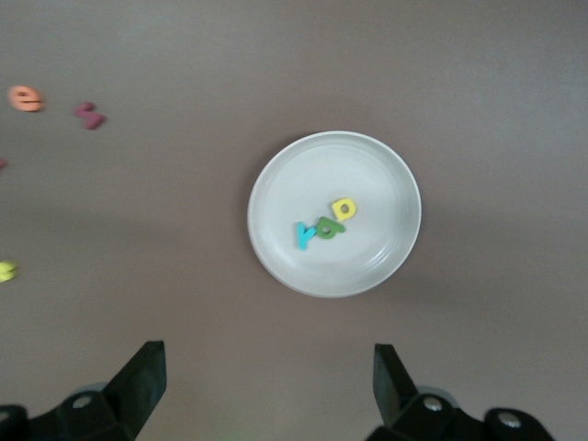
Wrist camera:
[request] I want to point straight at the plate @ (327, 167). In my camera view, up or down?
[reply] Up
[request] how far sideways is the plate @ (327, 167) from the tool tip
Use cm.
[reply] 4.9cm right
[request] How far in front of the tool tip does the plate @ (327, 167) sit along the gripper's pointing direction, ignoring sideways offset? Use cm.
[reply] 25.8cm
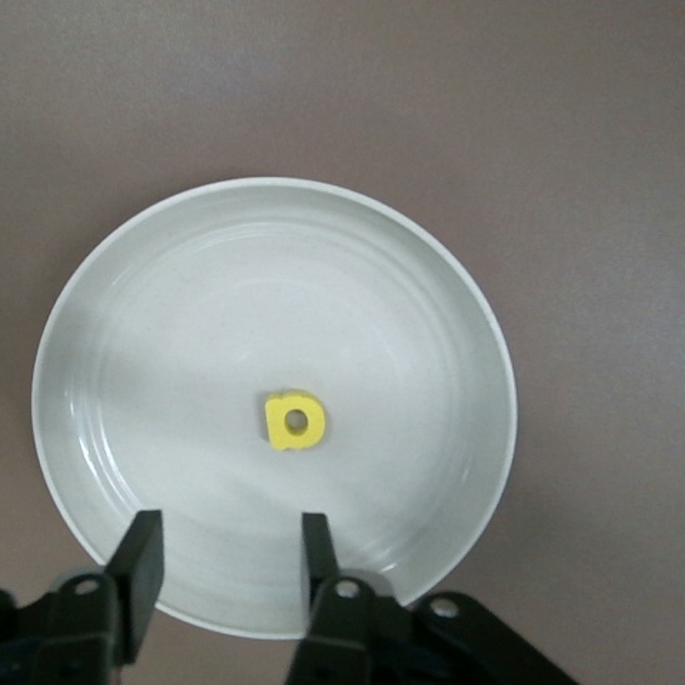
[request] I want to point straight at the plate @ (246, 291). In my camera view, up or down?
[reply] Up
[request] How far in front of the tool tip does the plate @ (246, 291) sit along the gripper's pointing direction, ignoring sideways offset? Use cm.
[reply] 8.0cm
